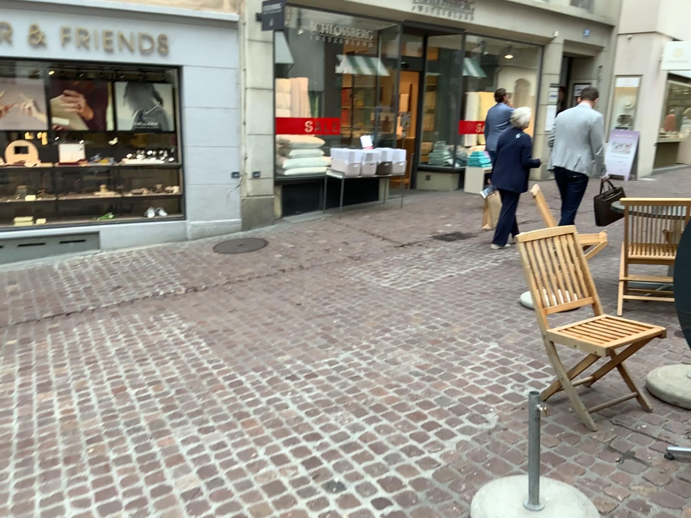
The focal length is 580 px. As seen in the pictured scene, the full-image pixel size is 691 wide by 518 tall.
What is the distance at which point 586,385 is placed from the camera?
10.1 feet

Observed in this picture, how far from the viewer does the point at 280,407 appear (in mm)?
3188

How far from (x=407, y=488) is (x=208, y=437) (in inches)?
42.6

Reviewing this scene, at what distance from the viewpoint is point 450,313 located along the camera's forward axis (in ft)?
15.0

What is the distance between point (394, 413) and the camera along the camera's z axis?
3037 millimetres

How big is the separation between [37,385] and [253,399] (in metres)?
1.49

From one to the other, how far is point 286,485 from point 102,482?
0.85 metres

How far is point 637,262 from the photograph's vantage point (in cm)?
430

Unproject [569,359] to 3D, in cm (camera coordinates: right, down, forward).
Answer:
(141, 61, 354)

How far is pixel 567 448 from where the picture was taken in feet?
8.52

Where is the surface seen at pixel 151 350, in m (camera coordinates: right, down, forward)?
(-1.37, 0.66, 4.19)

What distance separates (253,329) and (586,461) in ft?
8.80

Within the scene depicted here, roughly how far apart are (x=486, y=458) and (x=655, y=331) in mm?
1079

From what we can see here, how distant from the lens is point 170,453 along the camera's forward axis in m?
2.79

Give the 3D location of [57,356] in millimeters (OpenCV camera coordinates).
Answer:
(-2056, 704, 4188)

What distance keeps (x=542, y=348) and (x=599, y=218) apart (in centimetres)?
129

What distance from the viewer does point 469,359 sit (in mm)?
3662

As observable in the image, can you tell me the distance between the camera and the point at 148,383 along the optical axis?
3631 mm
